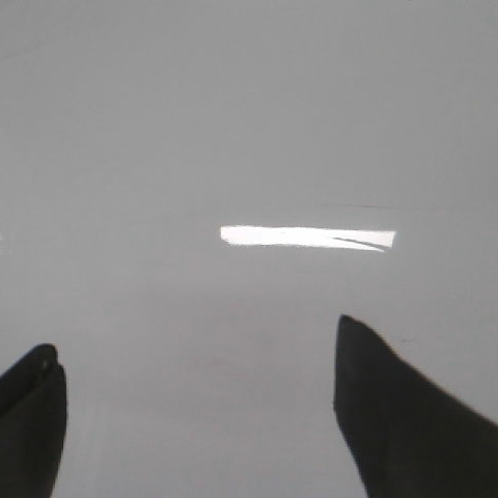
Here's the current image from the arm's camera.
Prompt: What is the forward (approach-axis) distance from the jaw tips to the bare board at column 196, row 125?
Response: ~31.7 cm

